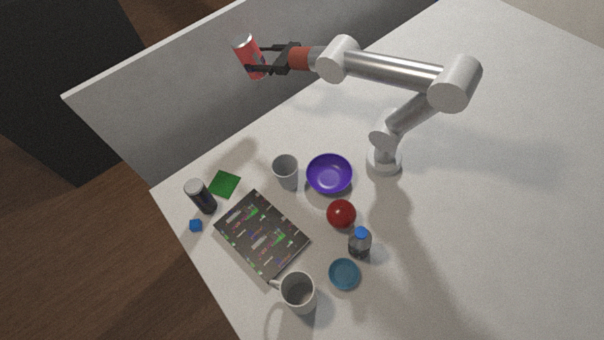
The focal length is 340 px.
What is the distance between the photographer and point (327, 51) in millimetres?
787

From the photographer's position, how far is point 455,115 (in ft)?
3.599

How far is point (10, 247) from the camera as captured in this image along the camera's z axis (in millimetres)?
1791

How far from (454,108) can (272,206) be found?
1.756 ft

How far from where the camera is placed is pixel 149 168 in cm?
118.5

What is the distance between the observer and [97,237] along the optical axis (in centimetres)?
177.2

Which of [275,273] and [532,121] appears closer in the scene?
[275,273]

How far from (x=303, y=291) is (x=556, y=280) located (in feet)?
2.004

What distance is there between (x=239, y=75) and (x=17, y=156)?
1.835m

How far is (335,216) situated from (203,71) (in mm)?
608

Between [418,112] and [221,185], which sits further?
[221,185]

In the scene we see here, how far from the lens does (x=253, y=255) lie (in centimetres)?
90.0

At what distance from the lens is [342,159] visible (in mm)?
1022

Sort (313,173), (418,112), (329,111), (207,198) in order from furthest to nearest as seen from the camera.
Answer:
(329,111) > (313,173) > (207,198) > (418,112)

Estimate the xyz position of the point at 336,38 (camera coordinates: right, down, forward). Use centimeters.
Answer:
(8.3, -31.4, 81.2)

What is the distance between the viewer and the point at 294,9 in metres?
1.127

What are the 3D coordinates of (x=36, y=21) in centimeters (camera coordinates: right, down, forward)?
(-103.2, -57.4, 132.0)

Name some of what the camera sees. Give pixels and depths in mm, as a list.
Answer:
- mug (297,291): 859 mm
- can (249,54): 946 mm
- bowl (329,173): 1027 mm
